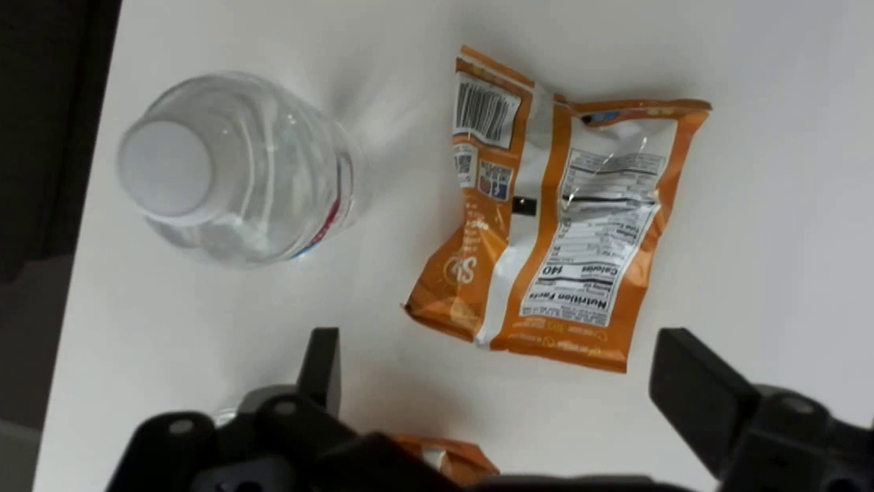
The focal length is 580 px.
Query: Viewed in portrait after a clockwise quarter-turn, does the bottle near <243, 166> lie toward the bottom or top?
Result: top
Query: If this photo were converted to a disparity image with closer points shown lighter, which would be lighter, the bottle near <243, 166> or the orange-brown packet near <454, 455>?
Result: the bottle
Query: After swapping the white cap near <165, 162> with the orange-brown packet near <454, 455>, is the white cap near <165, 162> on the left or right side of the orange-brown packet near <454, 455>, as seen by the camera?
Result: right
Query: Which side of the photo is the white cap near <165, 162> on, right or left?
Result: left
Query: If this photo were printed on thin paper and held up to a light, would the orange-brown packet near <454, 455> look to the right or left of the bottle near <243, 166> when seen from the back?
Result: left
